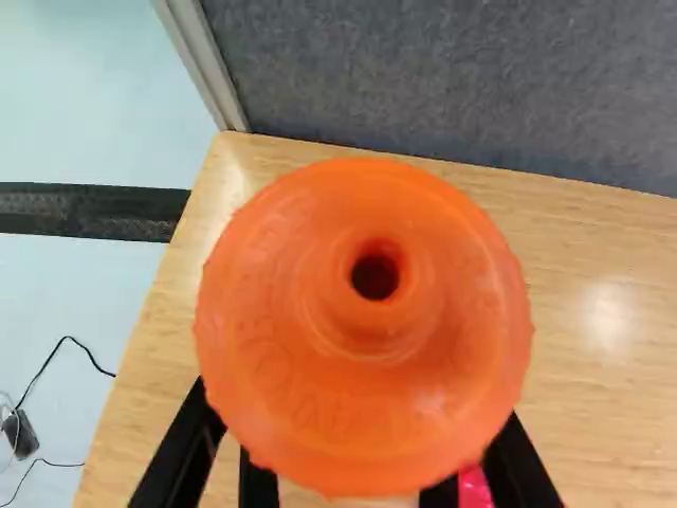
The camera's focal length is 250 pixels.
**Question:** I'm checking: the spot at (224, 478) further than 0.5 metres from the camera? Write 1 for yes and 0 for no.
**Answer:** 0

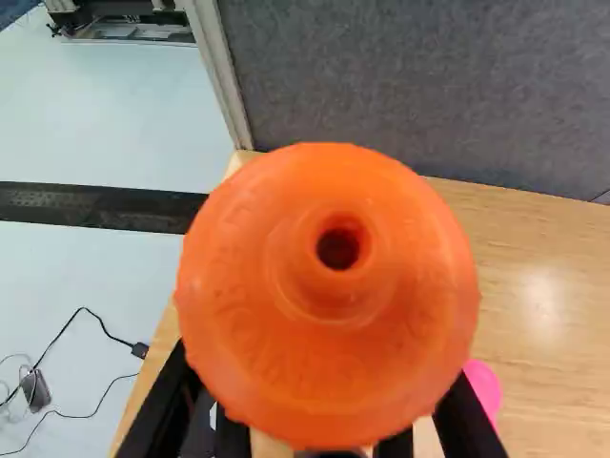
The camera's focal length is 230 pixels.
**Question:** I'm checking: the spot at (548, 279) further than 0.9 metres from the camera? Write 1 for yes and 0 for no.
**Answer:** 0

